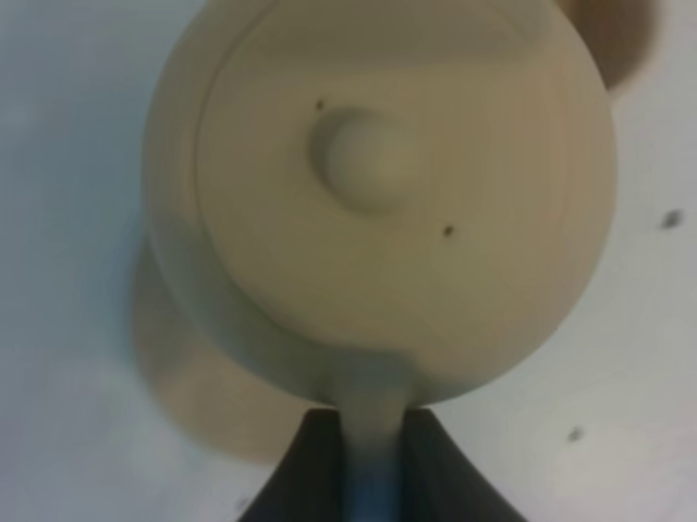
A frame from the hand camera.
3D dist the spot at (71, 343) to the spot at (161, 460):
51 millimetres
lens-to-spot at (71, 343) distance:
229 millimetres
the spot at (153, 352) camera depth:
228 millimetres
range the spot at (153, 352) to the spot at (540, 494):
156 millimetres
